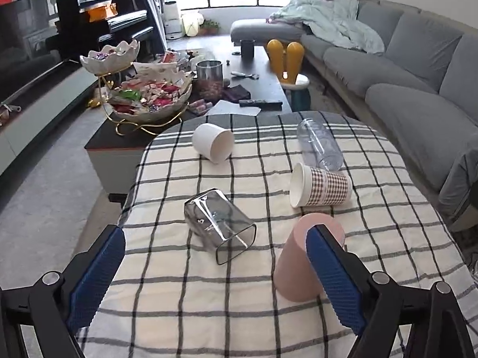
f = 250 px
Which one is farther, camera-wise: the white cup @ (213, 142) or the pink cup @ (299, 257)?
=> Probably the white cup.
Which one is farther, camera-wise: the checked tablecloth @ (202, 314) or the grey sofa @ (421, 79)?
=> Probably the grey sofa.
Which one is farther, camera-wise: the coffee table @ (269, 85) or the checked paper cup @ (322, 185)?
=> Probably the coffee table.
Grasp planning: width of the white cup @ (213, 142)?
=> About 3.4 inches across.
